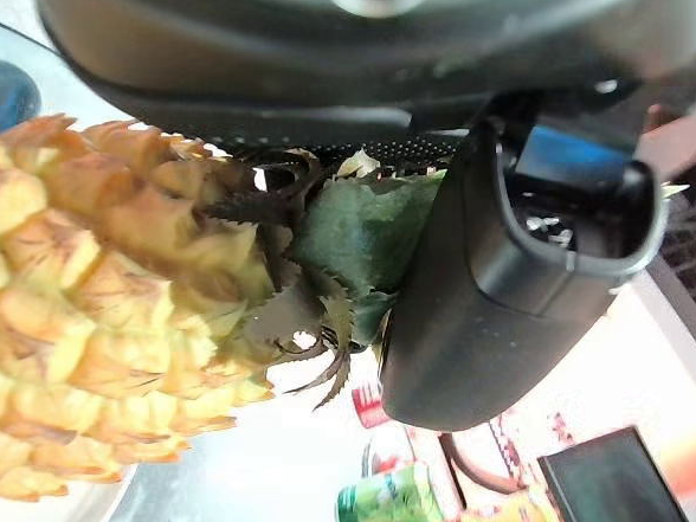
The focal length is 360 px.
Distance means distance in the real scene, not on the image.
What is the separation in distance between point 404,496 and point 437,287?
1.024 ft

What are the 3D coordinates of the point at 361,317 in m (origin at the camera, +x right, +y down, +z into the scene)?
(0.003, 0.013, 0.082)

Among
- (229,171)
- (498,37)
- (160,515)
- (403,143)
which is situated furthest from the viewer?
(160,515)

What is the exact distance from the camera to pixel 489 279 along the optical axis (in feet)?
0.176

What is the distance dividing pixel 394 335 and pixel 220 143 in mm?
52

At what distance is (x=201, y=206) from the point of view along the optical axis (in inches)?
3.44

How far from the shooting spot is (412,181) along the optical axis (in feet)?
0.243

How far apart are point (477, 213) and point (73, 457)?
10.8cm

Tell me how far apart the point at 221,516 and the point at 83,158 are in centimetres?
25.8

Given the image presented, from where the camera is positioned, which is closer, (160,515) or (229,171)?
(229,171)

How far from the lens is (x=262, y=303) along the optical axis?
0.087m

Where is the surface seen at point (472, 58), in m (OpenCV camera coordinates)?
(0.017, -0.027, 0.048)

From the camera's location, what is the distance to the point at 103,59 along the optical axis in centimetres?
5.2

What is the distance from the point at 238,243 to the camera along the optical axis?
85 millimetres

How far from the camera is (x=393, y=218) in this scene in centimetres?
7.5

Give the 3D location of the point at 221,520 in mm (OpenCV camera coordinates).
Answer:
(-86, 179, 250)

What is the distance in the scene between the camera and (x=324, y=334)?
0.090 m

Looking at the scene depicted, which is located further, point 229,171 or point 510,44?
point 229,171

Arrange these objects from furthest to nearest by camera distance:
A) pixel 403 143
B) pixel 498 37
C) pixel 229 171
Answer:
pixel 229 171
pixel 403 143
pixel 498 37

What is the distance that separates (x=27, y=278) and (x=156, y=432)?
0.045 metres

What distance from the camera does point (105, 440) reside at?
0.092 metres

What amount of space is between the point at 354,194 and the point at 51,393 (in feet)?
0.255

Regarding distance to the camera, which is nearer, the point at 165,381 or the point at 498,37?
the point at 498,37
